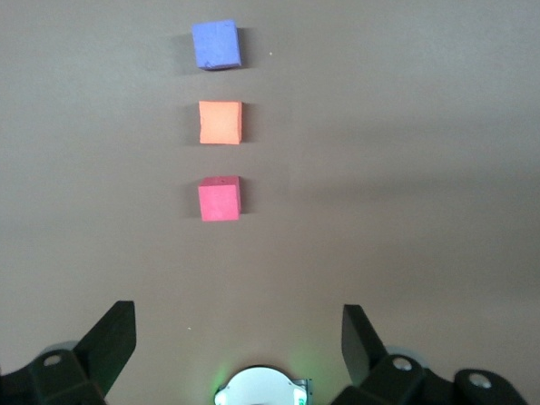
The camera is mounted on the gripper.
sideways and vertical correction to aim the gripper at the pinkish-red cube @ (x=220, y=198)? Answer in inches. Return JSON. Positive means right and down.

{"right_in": -2.2, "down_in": -0.6}

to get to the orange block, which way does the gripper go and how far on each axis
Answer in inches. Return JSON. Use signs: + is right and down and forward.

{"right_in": -2.1, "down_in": -5.2, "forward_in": 15.0}

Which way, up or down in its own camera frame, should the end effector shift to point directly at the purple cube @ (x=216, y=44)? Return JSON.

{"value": "up"}

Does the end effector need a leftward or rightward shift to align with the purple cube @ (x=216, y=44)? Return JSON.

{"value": "left"}

